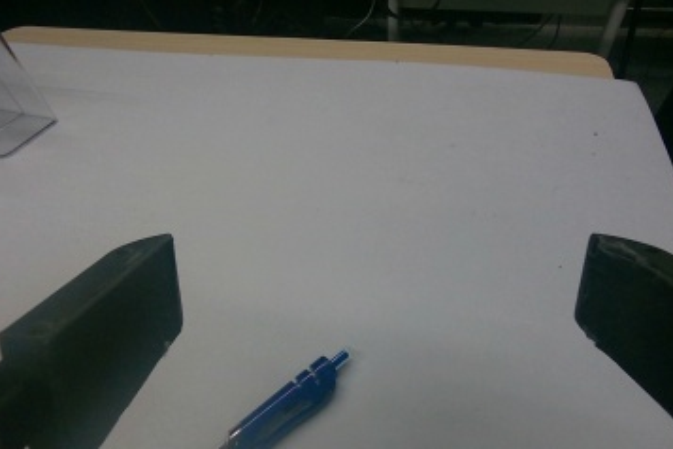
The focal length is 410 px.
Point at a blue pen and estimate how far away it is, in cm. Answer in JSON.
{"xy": [304, 395], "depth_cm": 17.0}
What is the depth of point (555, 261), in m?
0.217
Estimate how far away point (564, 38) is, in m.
1.655
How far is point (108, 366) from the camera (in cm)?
6.6
